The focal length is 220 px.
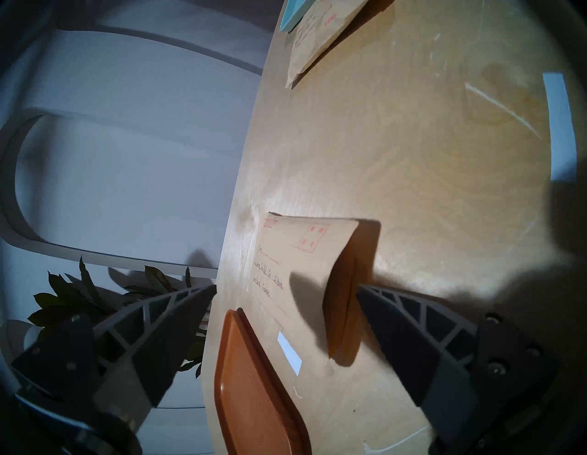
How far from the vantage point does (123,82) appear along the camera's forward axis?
1.012m

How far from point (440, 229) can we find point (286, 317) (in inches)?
4.10

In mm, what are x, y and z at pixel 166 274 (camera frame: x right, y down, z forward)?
(-727, 284, 1257)

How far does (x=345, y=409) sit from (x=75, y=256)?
5.244 ft

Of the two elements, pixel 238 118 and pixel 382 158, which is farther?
pixel 238 118

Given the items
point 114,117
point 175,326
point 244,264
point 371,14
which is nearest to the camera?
point 175,326

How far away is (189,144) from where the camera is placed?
132.5 cm

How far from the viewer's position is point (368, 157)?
0.448 ft

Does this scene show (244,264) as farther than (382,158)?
Yes

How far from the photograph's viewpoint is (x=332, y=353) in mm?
134

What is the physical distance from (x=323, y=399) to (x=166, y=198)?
1501 millimetres

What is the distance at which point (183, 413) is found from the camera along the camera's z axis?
5.200 ft

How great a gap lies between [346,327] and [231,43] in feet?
6.117

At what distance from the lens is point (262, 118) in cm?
38.5

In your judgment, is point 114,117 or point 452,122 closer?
point 452,122

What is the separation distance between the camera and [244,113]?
1311 mm

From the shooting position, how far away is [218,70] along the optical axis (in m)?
1.199

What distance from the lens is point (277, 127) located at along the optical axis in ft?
0.997

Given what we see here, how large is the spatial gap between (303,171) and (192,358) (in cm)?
122.3

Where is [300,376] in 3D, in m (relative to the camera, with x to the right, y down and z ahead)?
(0.008, 0.114, 0.159)

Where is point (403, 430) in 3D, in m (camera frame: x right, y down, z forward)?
(0.052, 0.093, 0.081)

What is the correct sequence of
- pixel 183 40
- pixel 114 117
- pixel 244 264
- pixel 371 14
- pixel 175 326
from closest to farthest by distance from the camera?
1. pixel 175 326
2. pixel 371 14
3. pixel 244 264
4. pixel 114 117
5. pixel 183 40

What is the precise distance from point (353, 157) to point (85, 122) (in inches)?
66.24
